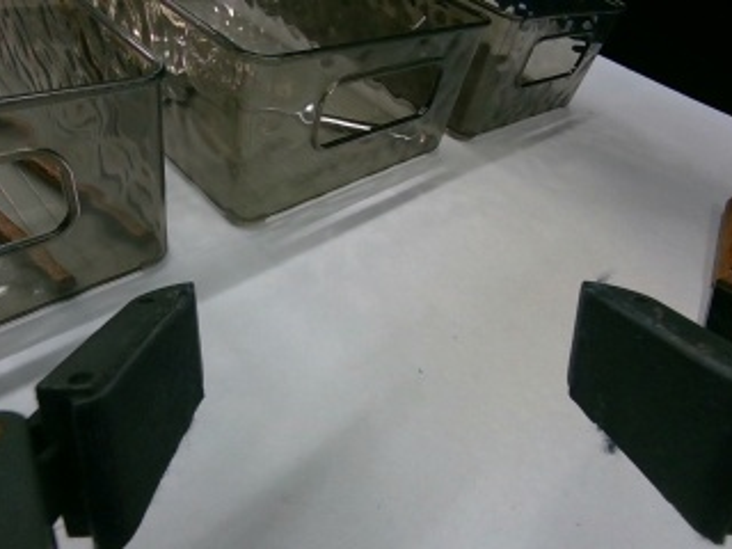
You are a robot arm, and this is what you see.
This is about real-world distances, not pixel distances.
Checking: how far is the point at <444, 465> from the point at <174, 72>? 18.1 cm
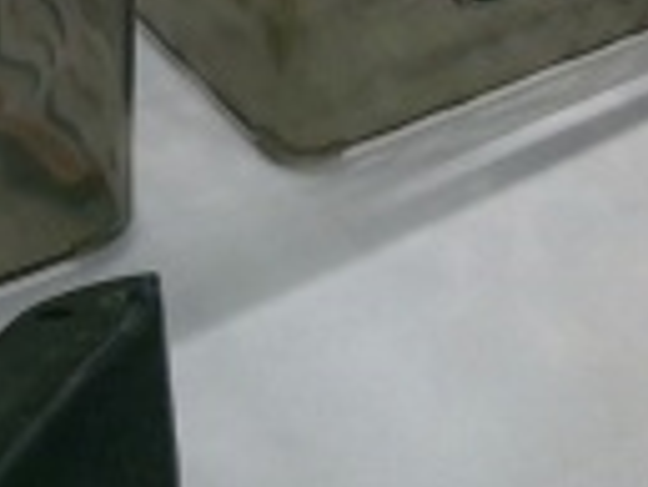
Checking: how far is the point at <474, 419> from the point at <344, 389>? 2.3 cm
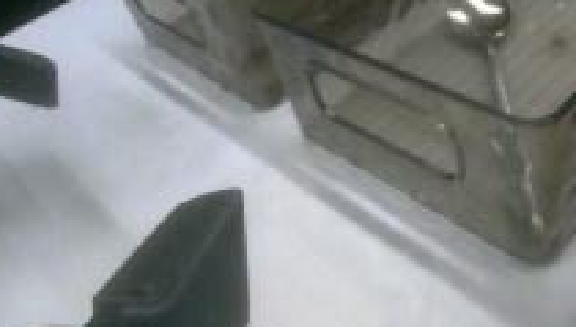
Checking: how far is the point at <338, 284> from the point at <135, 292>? 18.3 cm
